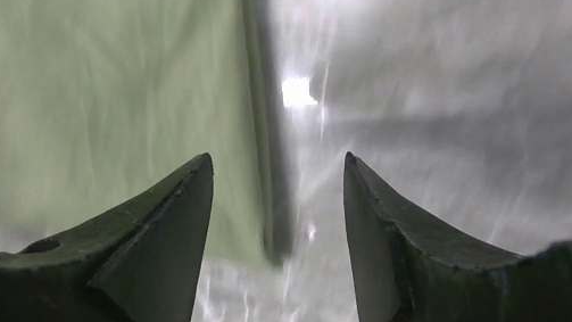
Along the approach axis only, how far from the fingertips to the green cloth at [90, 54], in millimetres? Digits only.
82
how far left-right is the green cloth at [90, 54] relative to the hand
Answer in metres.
left 0.096
